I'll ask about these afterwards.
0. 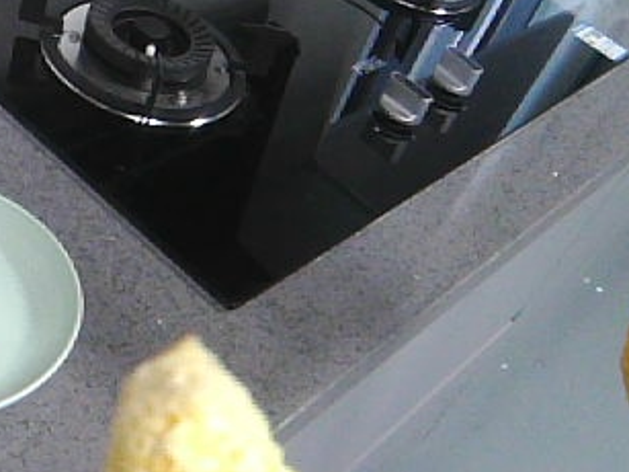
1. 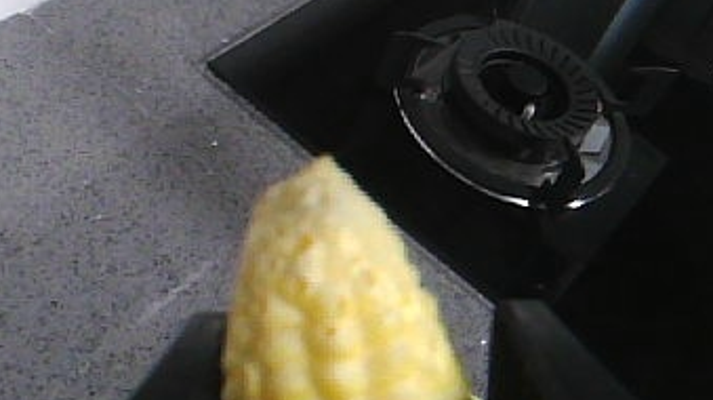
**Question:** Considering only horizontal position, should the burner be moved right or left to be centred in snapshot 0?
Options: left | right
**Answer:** right

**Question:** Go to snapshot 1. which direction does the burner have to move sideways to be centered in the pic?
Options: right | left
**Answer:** left

